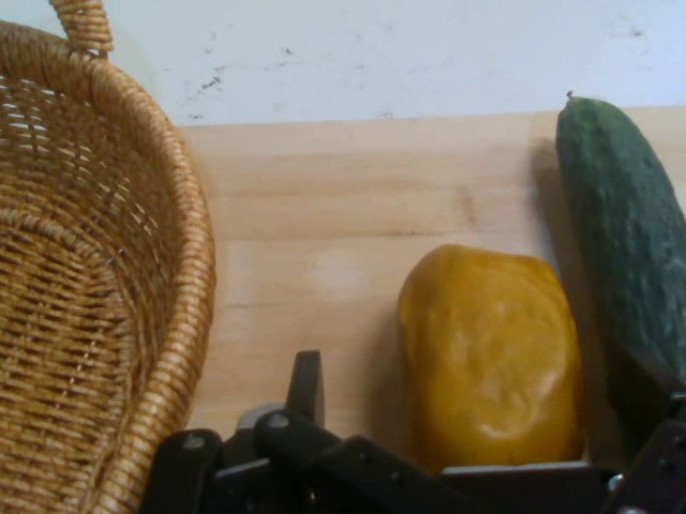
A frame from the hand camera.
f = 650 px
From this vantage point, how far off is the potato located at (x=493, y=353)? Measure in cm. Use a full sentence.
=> Looking through the camera, the potato located at (x=493, y=353) is about 19 centimetres away.
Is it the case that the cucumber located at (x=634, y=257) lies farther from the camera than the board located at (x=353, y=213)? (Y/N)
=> N
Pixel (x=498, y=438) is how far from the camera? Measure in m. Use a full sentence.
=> From where the picture was taken, pixel (x=498, y=438) is about 0.18 metres away.
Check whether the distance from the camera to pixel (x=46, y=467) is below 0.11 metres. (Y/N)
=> N
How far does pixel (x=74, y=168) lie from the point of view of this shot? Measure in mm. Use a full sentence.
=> The distance between the lens and pixel (x=74, y=168) is 278 millimetres.
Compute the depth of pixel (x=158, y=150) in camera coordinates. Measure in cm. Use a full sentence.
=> From where the picture was taken, pixel (x=158, y=150) is about 21 centimetres away.
